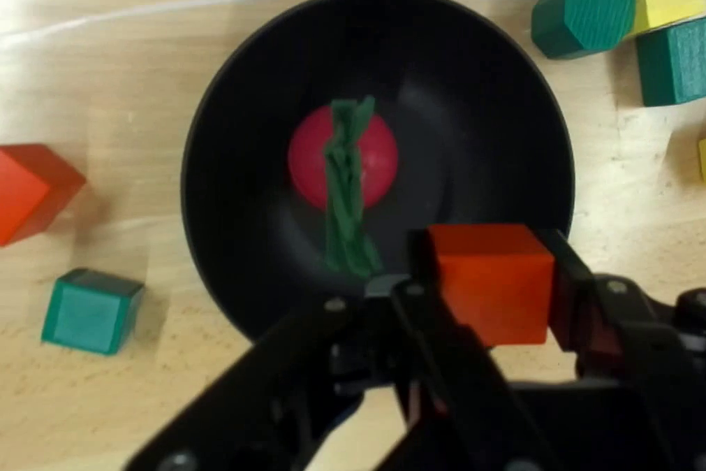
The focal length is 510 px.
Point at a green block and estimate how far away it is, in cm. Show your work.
Location: (90, 315)
Opposite edges: (83, 350), (102, 272)
Apparent size = sqrt((102 - 83)**2 + (350 - 272)**2) = 80 px
Physical size ~ 3.9 cm
Distance from the camera = focal length * physical size / apparent size = 510 * 3.9 / 80 = 24.9 cm
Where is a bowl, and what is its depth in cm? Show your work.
Location: (234, 259)
Opposite edges: (181, 204), (545, 80)
Apparent size = sqrt((545 - 181)**2 + (204 - 80)**2) = 385 px
Physical size ~ 15.9 cm
Distance from the camera = focal length * physical size / apparent size = 510 * 15.9 / 385 = 21.1 cm
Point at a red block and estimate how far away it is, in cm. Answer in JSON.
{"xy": [496, 294], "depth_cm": 14.8}
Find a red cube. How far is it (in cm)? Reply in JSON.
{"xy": [17, 193], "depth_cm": 21.9}
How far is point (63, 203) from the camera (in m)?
0.251
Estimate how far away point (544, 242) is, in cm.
15.9
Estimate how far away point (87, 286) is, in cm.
24.6
